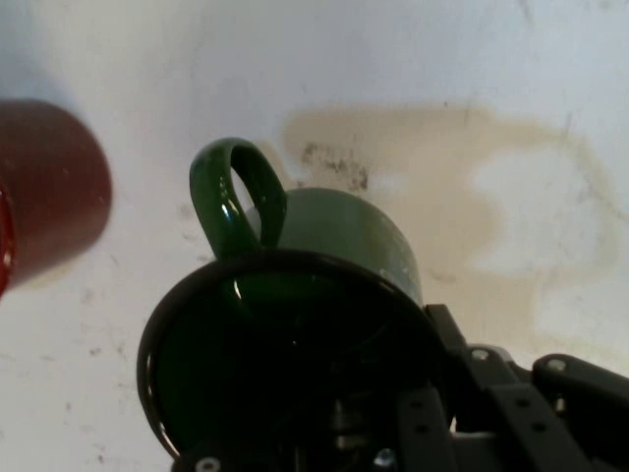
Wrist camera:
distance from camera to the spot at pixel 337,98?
27.7 cm.

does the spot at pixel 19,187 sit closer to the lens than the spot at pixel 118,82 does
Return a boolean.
True

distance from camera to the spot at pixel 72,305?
33.5 cm.

